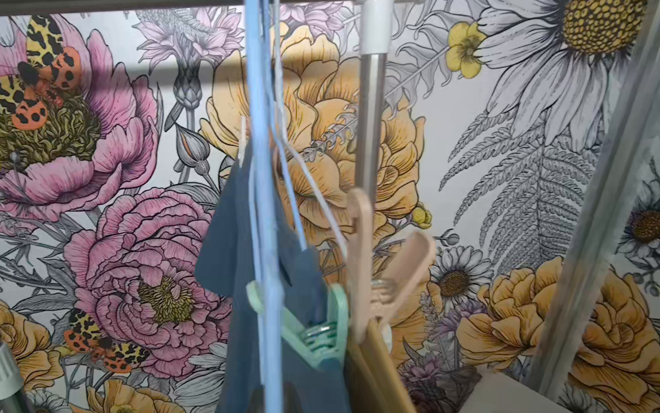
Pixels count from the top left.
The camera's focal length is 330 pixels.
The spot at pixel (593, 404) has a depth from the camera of 26.0 inches.
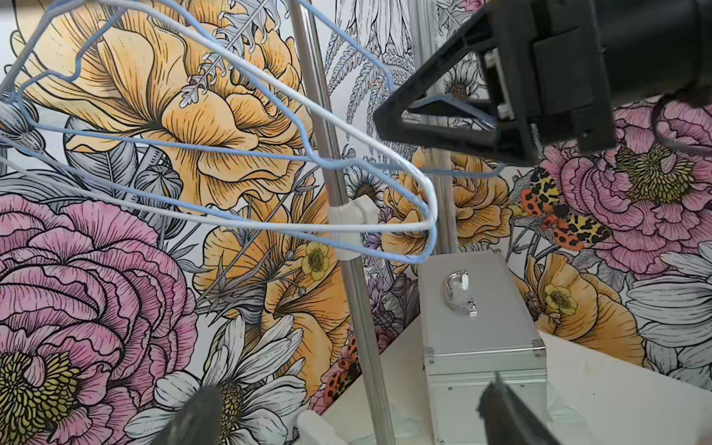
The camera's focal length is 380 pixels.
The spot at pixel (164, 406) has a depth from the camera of 19.7 inches.
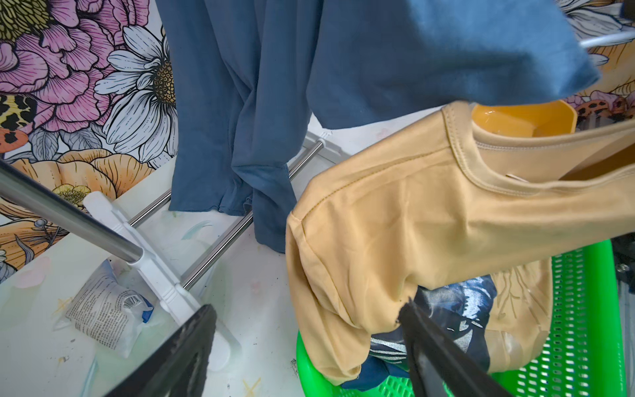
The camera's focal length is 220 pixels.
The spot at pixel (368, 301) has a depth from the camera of 7.0 inches.
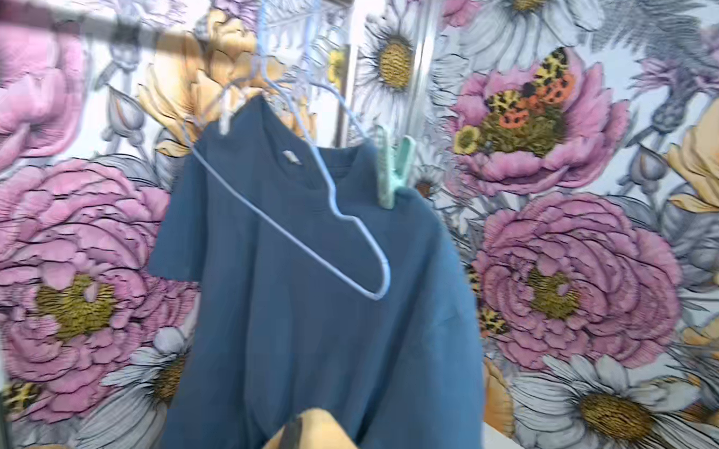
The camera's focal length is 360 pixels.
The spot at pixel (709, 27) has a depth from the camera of 23.8 inches.
